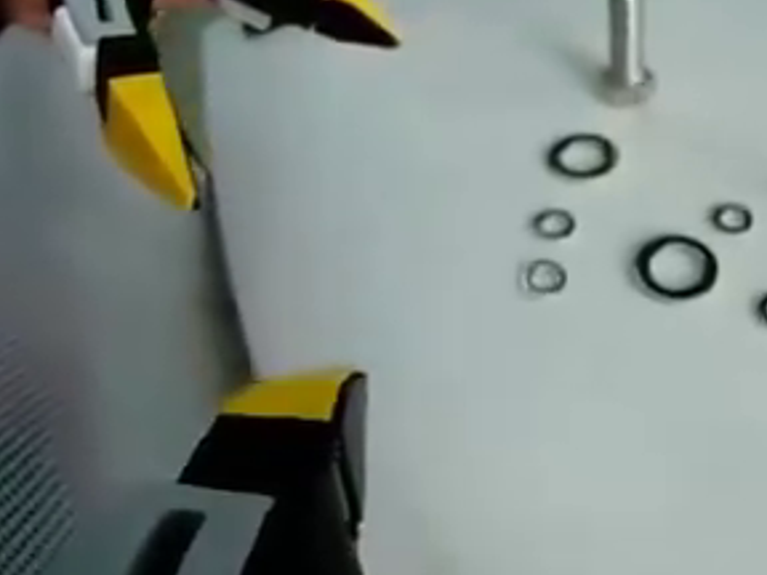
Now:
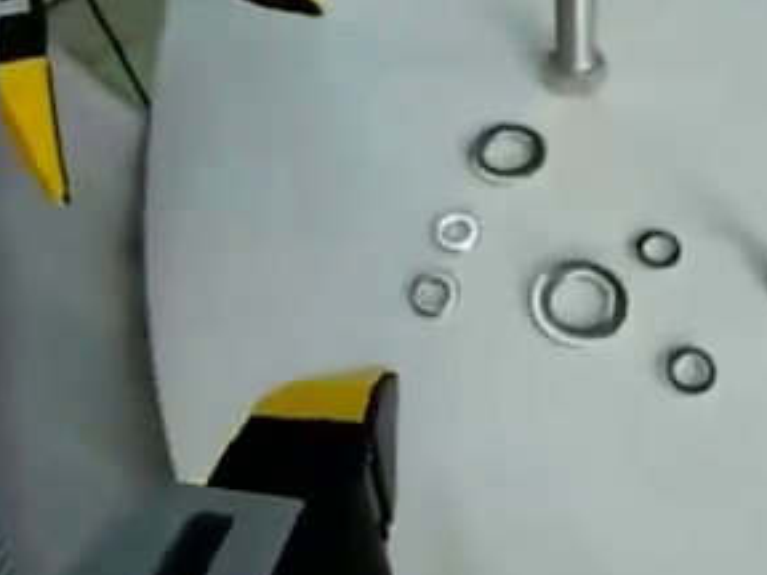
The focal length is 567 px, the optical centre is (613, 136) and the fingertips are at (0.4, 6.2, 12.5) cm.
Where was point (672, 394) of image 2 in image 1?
out of view
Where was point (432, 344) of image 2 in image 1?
[552, 316]
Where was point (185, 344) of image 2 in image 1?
[294, 344]
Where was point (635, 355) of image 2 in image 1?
[730, 304]
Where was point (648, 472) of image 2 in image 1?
[761, 398]
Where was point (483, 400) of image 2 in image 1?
[607, 358]
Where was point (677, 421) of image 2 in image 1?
out of view
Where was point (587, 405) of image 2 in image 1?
[693, 351]
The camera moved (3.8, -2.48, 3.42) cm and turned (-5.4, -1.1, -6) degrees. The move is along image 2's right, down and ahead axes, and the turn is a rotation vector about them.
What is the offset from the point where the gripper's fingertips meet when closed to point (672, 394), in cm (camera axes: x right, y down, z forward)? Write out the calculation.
Match in image 1: out of view, so can't triangulate
Depth ≈ 17.5 cm
Right of the camera ≈ 2.0 cm
Down from the camera ≈ 8.6 cm
Offset = (right, down, depth) - fingertips = (2.0, 8.6, 17.5) - (0.4, 6.2, 12.5) = (1.6, 2.4, 5.0) cm
If I closed now, would that point be between the fingertips? no
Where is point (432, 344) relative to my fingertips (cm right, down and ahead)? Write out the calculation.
Match in image 1: (552, 316)
Lens distortion: too large to triangulate
Depth ≈ 18.3 cm
Right of the camera ≈ -6.4 cm
Down from the camera ≈ 7.3 cm
Offset = (right, down, depth) - fingertips = (-6.4, 7.3, 18.3) - (0.4, 6.2, 12.5) = (-6.8, 1.1, 5.8) cm
If I closed now, would that point be between the fingertips? no
